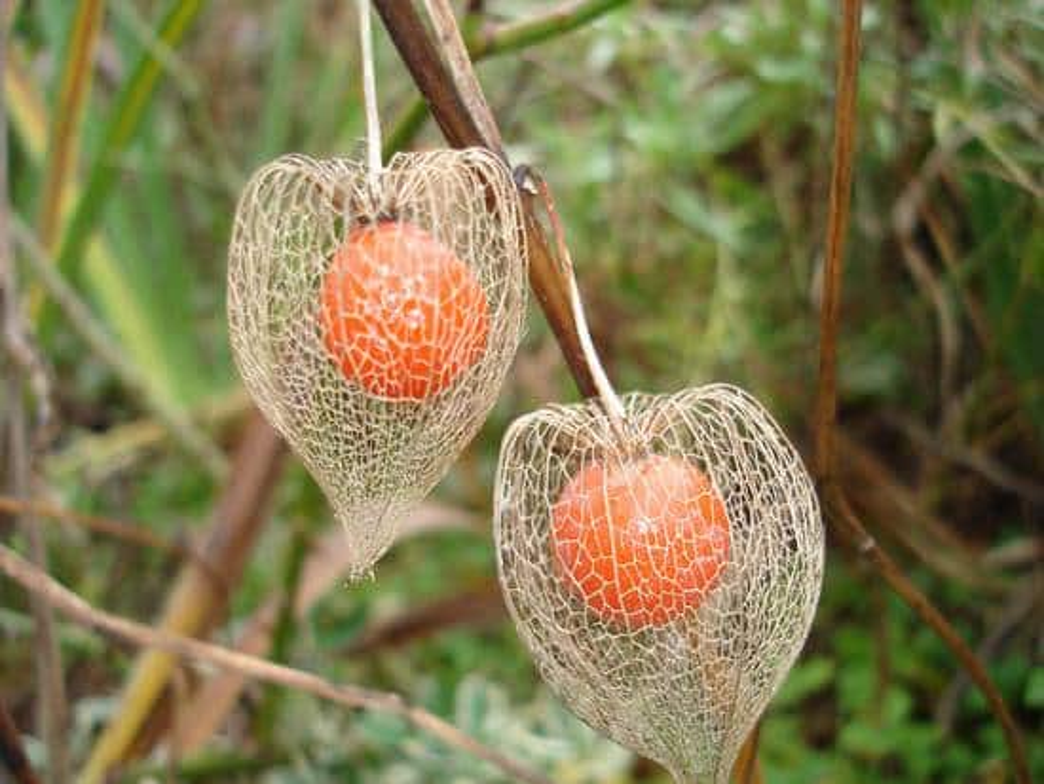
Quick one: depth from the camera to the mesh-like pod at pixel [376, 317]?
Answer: 19.9 cm
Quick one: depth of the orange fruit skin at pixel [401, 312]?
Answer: 19.9 cm
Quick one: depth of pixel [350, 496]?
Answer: 21.0 cm
